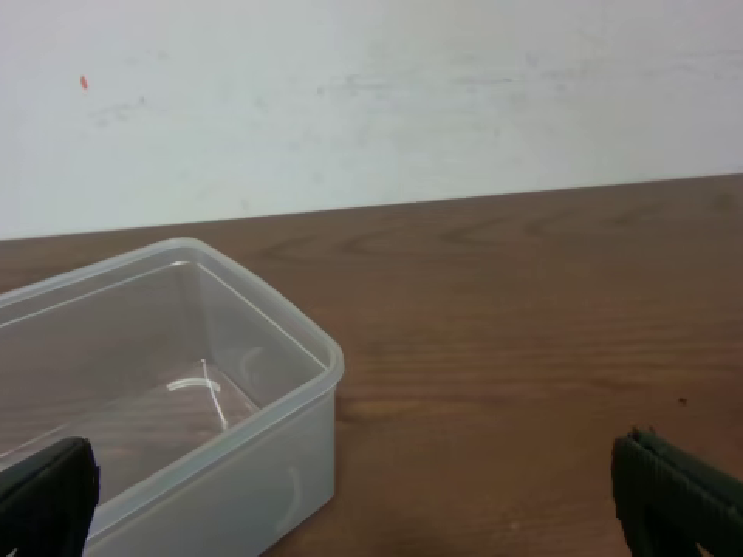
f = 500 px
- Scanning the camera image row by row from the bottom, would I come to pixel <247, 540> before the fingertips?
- Yes.
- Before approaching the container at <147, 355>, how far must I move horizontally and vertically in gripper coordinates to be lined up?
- Shift 157 mm to the left and 132 mm down.
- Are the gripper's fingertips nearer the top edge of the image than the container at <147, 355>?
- No.
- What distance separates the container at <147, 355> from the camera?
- That's 354 mm.
